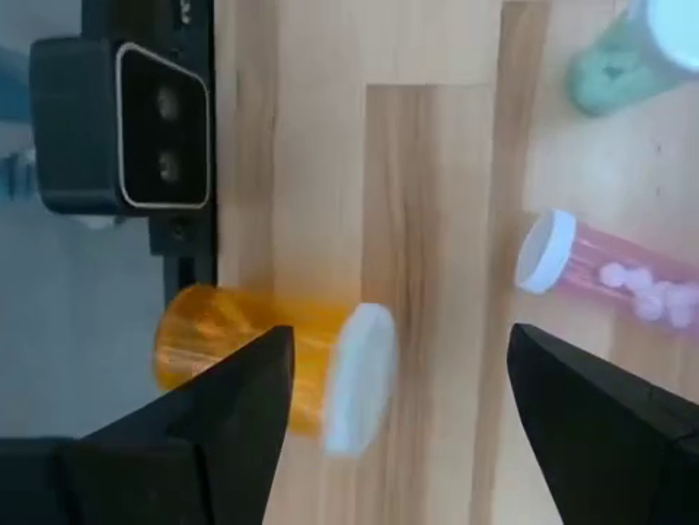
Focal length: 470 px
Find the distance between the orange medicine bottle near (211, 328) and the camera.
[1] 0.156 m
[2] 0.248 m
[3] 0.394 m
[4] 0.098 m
[1]
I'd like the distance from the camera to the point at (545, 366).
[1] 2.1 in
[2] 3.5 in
[2]
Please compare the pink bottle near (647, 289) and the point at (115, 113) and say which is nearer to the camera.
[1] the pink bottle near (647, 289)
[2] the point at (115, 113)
[2]
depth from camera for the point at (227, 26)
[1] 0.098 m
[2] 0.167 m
[2]
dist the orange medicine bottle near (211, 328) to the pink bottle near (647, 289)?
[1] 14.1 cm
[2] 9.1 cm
[1]
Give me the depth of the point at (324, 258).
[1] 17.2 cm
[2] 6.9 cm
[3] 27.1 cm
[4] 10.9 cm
[1]
